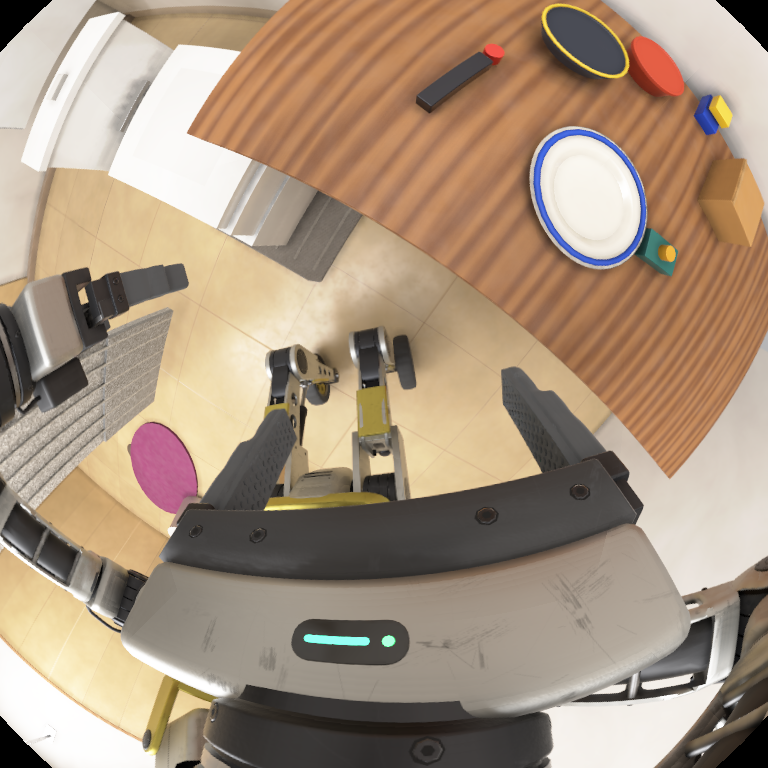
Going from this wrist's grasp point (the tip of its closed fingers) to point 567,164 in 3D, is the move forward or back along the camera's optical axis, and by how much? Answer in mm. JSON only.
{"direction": "forward", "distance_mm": 146}

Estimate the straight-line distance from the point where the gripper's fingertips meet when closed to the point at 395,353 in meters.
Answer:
0.923

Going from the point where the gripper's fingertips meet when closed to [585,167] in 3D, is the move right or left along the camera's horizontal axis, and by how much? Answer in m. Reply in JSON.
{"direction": "right", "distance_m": 0.287}

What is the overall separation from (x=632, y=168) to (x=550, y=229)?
0.660 feet

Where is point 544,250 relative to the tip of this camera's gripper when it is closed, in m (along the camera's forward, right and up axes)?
(0.210, 0.222, 0.200)

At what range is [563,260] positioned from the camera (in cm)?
36.5

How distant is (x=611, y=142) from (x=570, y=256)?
8.23 inches

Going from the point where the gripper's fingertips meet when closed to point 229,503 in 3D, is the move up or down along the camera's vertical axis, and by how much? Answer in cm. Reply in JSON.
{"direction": "down", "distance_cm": 3.1}

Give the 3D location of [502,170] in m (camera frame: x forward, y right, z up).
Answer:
(0.319, 0.159, 0.287)

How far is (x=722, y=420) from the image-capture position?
687 mm

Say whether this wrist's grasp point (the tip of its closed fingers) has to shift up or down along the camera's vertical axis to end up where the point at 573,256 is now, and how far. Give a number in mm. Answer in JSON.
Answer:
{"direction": "up", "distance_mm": 190}

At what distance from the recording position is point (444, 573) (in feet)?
0.149

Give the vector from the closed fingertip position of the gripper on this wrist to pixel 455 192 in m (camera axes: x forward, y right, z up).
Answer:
(0.187, 0.089, 0.262)

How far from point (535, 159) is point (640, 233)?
20.3 centimetres

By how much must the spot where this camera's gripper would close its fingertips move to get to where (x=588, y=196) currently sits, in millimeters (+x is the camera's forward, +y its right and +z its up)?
(162, 292, 283)

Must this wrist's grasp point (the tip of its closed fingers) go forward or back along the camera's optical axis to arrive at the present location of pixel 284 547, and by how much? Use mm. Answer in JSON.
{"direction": "back", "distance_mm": 96}

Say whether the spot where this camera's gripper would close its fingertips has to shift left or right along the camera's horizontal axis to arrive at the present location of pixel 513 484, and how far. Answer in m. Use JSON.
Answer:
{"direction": "right", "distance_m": 0.023}

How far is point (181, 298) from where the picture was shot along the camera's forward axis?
3.853 feet

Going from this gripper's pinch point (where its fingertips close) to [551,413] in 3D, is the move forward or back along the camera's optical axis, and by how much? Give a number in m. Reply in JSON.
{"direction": "back", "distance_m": 0.054}

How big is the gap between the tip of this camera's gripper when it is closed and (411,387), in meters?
0.975
